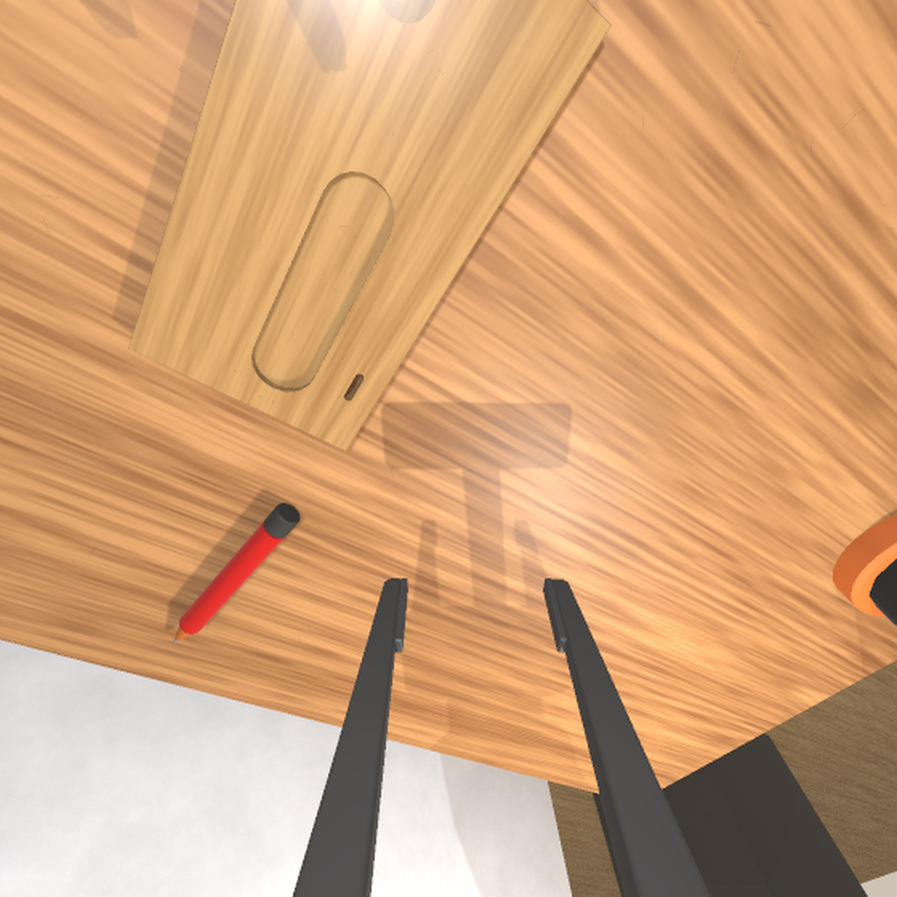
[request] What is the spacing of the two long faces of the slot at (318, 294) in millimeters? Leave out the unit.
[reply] 29
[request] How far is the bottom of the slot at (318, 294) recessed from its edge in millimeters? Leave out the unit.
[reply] 4
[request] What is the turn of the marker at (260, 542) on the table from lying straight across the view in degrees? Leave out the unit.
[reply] 48
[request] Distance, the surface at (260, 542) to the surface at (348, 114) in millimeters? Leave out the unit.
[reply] 212
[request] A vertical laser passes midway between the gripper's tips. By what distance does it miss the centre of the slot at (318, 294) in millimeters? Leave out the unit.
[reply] 82
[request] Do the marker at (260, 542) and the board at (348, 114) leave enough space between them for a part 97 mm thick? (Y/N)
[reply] N.
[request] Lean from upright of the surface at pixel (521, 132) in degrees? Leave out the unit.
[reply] 90
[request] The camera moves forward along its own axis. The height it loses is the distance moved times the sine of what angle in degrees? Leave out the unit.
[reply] 58
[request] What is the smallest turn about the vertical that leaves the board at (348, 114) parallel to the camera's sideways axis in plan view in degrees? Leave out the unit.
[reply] 57
